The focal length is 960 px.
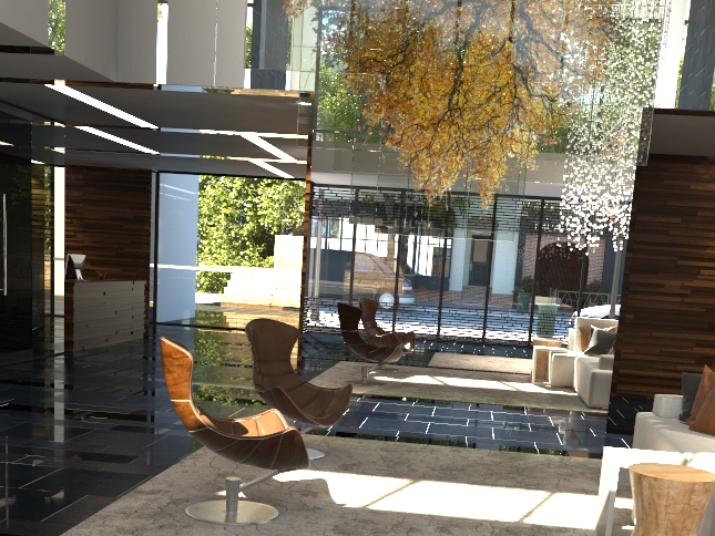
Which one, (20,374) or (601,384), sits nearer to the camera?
(601,384)

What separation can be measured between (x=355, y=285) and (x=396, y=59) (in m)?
2.00

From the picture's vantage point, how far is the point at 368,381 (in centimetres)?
873

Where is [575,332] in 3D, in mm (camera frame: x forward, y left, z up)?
(8491, -1934, -574)

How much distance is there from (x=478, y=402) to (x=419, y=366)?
0.63m

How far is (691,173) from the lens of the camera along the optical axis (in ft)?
36.8

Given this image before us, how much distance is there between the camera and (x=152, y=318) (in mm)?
18302

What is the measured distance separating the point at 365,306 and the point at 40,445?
3329 mm

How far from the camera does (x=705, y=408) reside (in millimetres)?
6062

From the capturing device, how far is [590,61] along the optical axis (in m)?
7.60

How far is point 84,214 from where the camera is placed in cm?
1826

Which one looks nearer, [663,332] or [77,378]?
[77,378]

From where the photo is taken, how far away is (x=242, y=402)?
8948 mm

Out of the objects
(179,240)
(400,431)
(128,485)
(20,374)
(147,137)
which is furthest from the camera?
(179,240)

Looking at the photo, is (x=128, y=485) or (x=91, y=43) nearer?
(x=128, y=485)

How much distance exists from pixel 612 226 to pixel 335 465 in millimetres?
3605

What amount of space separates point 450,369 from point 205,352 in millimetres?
5649

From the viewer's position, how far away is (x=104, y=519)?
4.64m

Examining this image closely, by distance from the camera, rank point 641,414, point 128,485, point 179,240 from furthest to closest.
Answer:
point 179,240
point 641,414
point 128,485

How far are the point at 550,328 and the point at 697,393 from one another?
2274 mm

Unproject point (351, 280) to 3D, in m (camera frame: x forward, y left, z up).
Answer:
(8.76, 0.05, -0.13)

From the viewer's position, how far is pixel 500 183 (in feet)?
25.2

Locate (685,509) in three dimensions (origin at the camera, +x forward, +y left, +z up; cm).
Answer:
(403, -143, -104)
